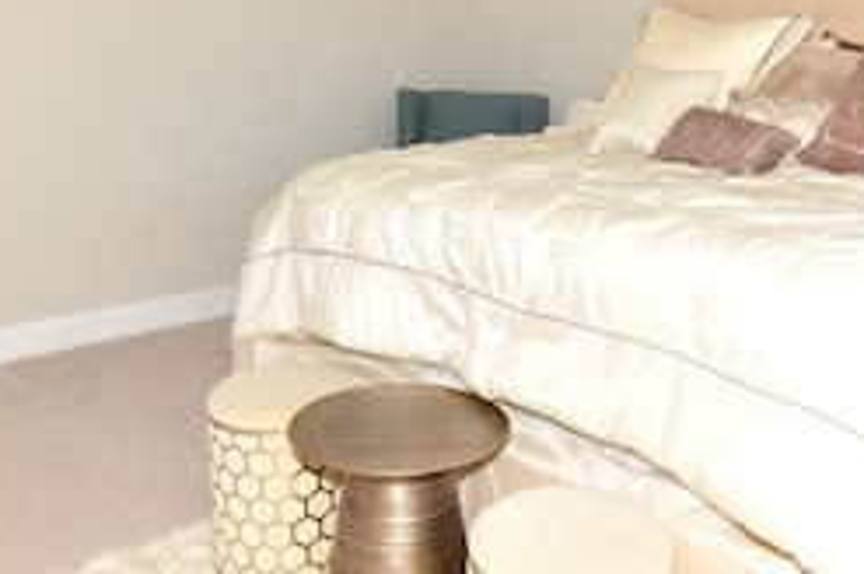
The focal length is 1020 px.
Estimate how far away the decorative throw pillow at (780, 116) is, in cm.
311.3
